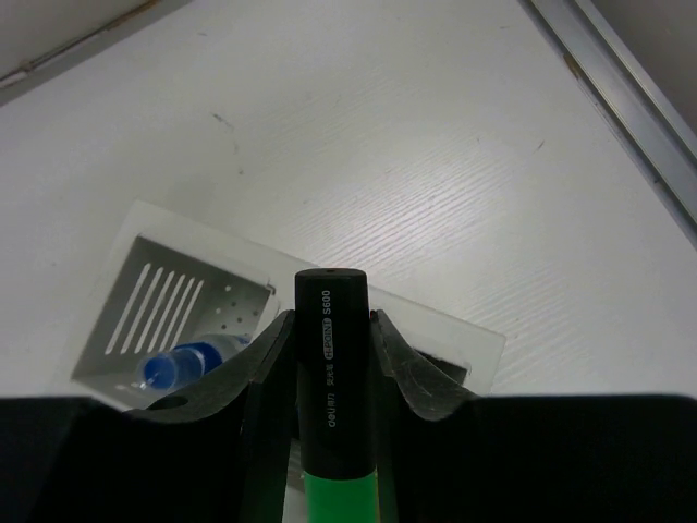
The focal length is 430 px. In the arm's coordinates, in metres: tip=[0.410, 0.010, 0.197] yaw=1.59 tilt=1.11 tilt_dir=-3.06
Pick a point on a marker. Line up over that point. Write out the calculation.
Marker: at (332, 313)
Going straight down, the gripper lands at: (335, 320)
Offset right in the image ≈ 0.002 m
Offset up in the image ≈ 0.000 m
Image right, in the arm's axes = (cos(yaw), sin(yaw)) = (cos(1.59), sin(1.59)) = (-0.019, 1.000)
Image up, in the arm's axes = (-sin(yaw), cos(yaw)) = (-1.000, -0.019)
Move = offset right × image right + offset up × image up = 0.002 × (-0.019, 1.000) + 0.000 × (-1.000, -0.019) = (0.000, 0.002) m
Goal = tip + move = (0.410, 0.010) + (0.000, 0.002) = (0.410, 0.012) m
Distance to move = √(0.000² + 0.002²) = 0.002 m
Lined up before moving (within 0.02 m)? 0.002 < 0.02, so yes
